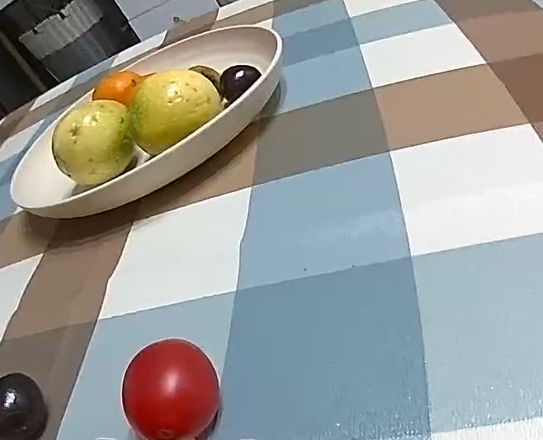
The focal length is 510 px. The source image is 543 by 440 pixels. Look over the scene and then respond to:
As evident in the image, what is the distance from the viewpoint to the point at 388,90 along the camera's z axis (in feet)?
0.865

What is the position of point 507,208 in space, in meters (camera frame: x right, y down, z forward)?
(0.086, -0.008, 0.172)

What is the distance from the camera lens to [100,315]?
0.212 meters

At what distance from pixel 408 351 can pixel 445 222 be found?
56 mm

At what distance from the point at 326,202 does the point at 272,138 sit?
2.78 inches

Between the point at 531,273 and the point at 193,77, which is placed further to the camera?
the point at 193,77

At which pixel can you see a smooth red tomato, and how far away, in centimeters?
(172, 390), 13.6 centimeters

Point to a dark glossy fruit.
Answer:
(238, 81)

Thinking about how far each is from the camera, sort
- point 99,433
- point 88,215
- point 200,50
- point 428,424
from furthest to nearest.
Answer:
point 200,50
point 88,215
point 99,433
point 428,424

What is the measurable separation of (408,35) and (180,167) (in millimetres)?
176

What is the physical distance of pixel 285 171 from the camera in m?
0.239

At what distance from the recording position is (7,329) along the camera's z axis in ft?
0.768

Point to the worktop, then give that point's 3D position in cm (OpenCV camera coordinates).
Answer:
(521, 292), at (7.9, 1.8, 14.4)

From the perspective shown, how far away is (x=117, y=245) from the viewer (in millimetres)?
249

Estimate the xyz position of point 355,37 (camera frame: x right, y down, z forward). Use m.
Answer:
(0.061, -0.128, 0.334)

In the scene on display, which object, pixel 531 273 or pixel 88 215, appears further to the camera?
pixel 88 215

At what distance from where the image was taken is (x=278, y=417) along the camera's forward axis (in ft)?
0.468

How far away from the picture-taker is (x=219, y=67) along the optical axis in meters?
0.365

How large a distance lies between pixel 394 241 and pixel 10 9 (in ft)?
7.513

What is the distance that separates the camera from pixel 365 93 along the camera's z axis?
0.269 meters
